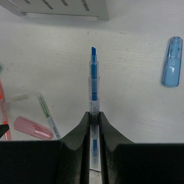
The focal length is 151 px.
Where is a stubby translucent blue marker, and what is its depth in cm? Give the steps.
Pixel: (173, 67)
Opposite edges: (169, 87), (176, 36)
Span in pixels = sqrt((176 - 169)^2 + (87 - 36)^2) = 51 px
Physical span: about 8.6 cm
Depth = focal length * physical span / span in pixels = 151 * 8.6 / 51 = 25.5 cm
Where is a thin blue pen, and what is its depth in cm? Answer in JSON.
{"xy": [92, 76], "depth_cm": 12.0}
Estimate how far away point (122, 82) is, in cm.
28.1
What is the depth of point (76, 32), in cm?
28.4
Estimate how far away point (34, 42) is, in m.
0.299
